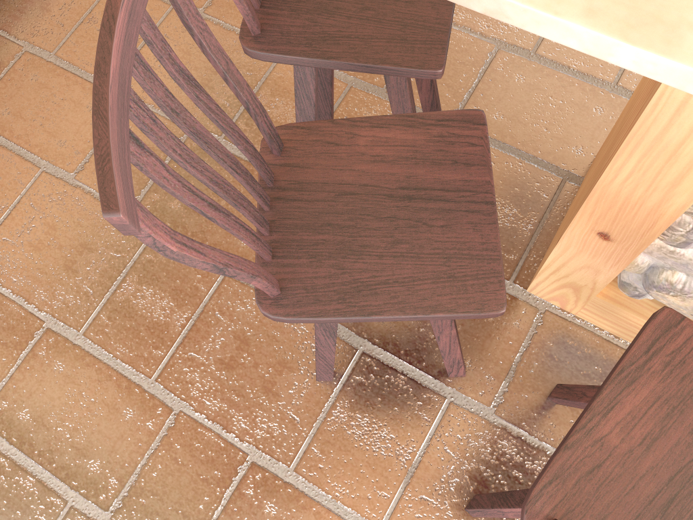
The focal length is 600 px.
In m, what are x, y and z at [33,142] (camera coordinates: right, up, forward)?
(-1.16, 0.43, 2.22)

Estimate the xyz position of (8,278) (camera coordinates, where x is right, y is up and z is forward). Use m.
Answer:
(-1.15, -0.06, 2.04)

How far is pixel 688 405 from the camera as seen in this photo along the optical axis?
2.97 ft

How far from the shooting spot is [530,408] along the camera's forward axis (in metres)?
1.74

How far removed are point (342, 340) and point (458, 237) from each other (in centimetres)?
90

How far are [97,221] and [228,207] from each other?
1.51ft

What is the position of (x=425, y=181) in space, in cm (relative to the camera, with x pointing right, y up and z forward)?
(14, 14, 107)

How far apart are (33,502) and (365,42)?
1.61 metres

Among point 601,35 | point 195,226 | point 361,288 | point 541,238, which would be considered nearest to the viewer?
point 601,35

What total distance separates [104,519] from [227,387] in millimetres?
505

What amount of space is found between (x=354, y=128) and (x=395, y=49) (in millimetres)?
192

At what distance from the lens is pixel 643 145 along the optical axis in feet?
3.32

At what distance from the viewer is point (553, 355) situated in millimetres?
1784

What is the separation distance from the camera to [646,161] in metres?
1.04

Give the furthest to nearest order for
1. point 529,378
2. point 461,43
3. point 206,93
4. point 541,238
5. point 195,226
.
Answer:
1. point 461,43
2. point 195,226
3. point 541,238
4. point 529,378
5. point 206,93

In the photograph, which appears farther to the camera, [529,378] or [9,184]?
[9,184]

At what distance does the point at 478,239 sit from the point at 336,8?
571 mm

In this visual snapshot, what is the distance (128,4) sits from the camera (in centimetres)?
68

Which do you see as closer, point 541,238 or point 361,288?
point 361,288

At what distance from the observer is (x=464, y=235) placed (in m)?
1.03

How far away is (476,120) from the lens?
110 cm

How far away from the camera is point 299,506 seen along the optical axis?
5.61 feet

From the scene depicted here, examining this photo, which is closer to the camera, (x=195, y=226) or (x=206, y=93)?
(x=206, y=93)
